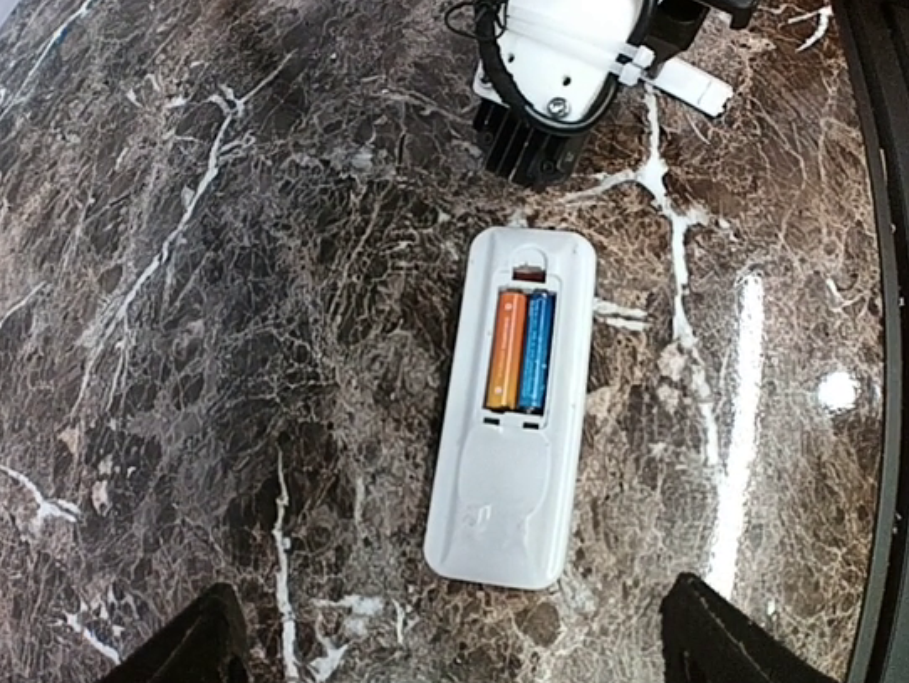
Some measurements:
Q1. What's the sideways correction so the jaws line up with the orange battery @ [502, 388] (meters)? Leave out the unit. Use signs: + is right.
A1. 0.018

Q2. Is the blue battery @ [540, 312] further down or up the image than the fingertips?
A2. Up.

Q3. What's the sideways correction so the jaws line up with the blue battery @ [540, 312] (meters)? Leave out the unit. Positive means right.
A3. 0.032

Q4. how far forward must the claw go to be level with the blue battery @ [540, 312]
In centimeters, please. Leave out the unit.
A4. 12.4

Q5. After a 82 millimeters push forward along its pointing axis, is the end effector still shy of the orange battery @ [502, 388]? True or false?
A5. True.

